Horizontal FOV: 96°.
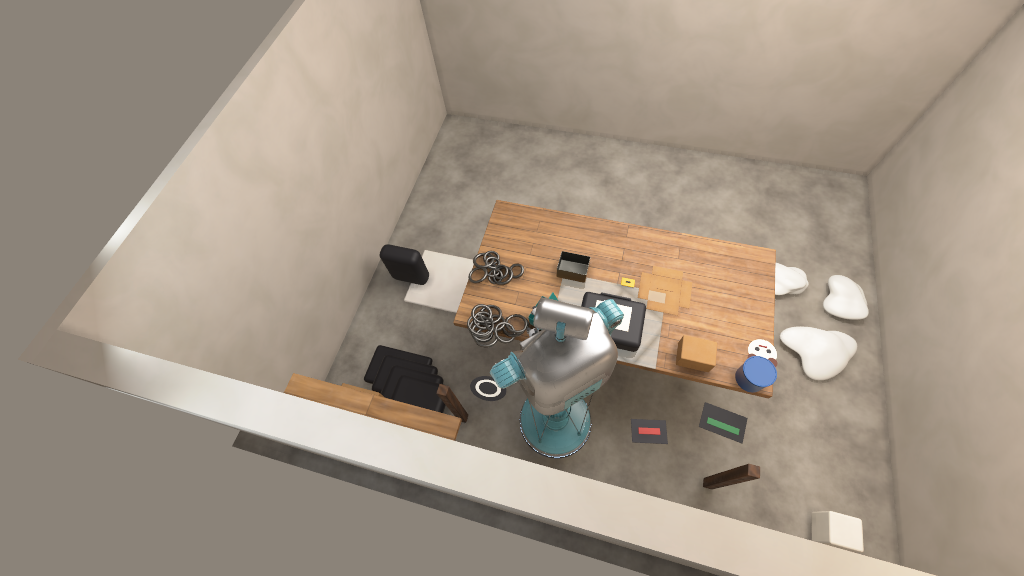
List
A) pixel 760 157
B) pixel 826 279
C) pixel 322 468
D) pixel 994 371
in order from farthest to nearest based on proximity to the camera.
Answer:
pixel 760 157
pixel 826 279
pixel 322 468
pixel 994 371

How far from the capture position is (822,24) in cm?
309.3

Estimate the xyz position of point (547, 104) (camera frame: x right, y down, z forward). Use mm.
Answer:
(328, -1694, 4286)

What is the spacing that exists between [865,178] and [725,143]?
4.002 ft

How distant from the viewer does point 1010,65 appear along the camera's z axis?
271.8 centimetres

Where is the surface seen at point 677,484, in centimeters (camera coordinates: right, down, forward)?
(107.9, 128.1, 302.6)

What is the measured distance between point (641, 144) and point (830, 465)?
2975 millimetres

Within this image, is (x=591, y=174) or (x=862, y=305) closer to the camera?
(x=862, y=305)

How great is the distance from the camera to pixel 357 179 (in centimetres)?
337.2

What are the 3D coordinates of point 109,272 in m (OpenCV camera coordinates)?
(-1.564, -0.060, 1.804)

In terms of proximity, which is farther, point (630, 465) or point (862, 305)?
point (862, 305)

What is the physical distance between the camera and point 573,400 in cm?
188.5

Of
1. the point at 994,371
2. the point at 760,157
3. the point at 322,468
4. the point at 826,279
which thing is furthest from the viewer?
the point at 760,157

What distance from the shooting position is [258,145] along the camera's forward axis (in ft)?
7.878

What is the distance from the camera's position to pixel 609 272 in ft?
9.378

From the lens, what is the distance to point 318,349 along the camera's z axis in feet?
10.947

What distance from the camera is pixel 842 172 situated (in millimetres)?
4079

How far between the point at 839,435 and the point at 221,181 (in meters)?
3.974

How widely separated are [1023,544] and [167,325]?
3959mm

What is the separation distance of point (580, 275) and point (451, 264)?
1438mm

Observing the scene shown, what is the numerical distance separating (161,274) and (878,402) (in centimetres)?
428.1

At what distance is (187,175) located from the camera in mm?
2043
